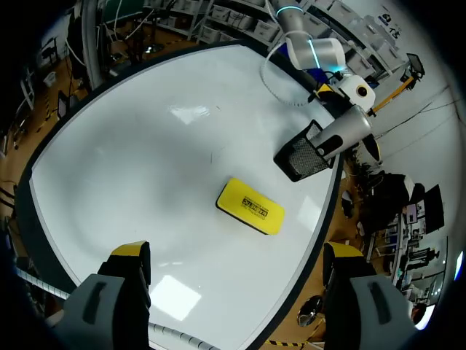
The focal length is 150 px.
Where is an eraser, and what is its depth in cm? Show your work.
Pixel: (250, 205)
Edges: (243, 222), (261, 194)
Apparent span = sqrt((261 - 243)^2 + (222 - 194)^2) = 33 px
Physical span ≈ 5.1 cm
Depth = focal length * physical span / apparent span = 150 * 5.1 / 33 = 23.2 cm
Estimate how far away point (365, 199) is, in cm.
176.7
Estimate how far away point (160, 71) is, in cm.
28.9
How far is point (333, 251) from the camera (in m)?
0.069
